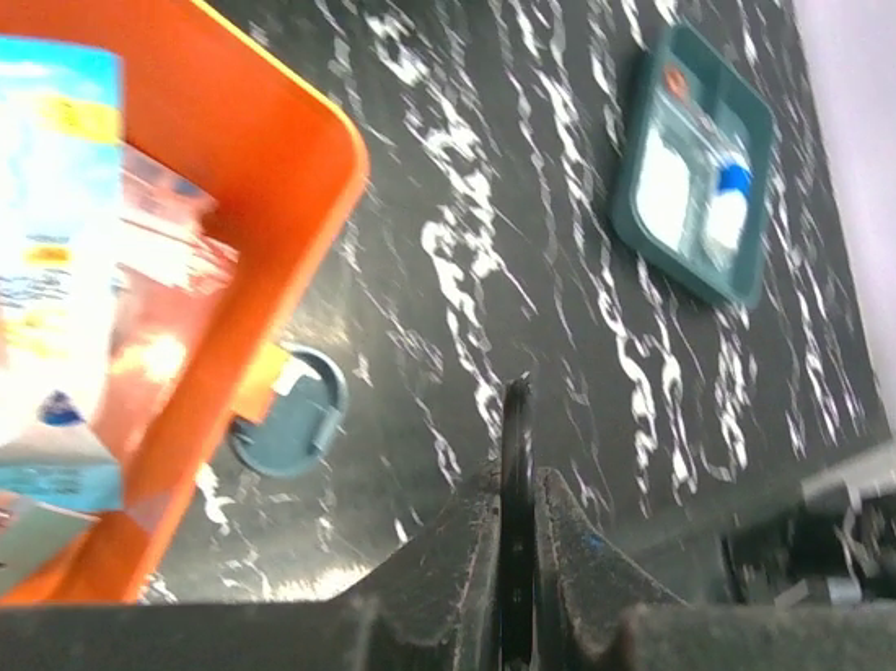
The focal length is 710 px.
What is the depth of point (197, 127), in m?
0.289
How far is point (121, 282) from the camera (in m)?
0.271
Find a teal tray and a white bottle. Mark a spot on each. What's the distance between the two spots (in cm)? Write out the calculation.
Teal tray: pixel (691, 82), depth ~ 62.1 cm
White bottle: pixel (725, 220), depth ~ 58.7 cm
Gap across the image ~ 13.3 cm
Depth gap = 62.1 - 58.7 = 3.4 cm
Total distance = sqrt(gap across the image**2 + depth gap**2) = sqrt(13.3**2 + 3.4**2) = 13.7 cm
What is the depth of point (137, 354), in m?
0.286
